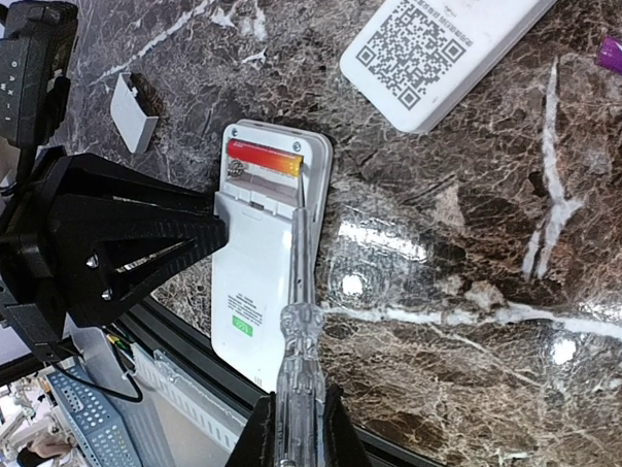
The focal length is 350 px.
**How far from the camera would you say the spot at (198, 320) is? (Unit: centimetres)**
24 cm.

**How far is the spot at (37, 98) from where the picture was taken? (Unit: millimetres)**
89 mm.

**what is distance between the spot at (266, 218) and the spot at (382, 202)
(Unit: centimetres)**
5 cm.

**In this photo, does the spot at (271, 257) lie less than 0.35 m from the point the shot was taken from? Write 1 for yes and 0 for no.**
1

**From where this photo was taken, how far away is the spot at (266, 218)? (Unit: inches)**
6 in.

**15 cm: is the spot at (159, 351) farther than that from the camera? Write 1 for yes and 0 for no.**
1

